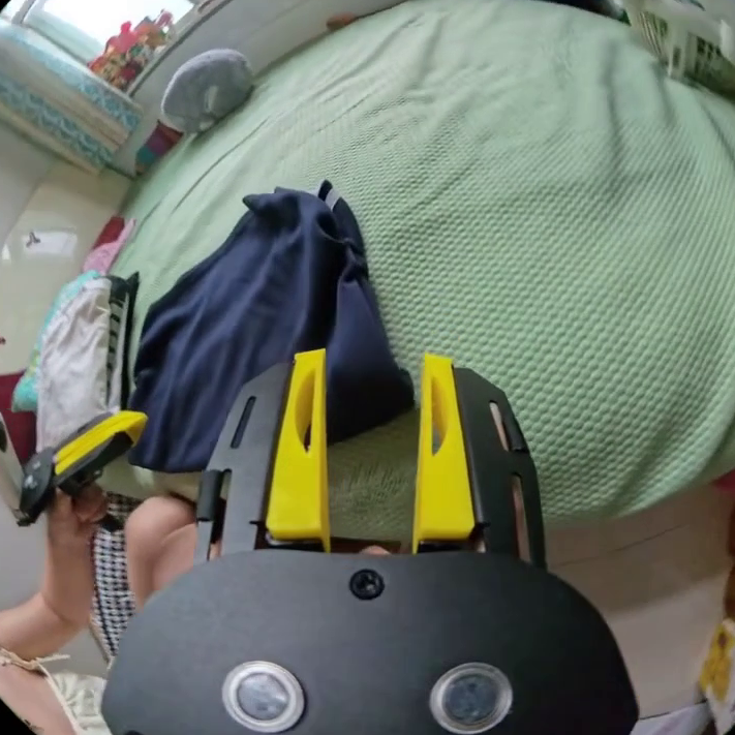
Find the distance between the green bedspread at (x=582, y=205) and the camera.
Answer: 0.173 metres
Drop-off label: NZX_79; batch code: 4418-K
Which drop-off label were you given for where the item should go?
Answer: The drop-off label is NZX_79.
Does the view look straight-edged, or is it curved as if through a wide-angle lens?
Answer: The view is curved and distorted, as if taken through a fisheye or wide-angle lens.
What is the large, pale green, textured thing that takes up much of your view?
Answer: It is a bed covered with a textured green bedspread.
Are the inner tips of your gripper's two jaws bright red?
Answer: No, the inner tips of the jaws are yellow.
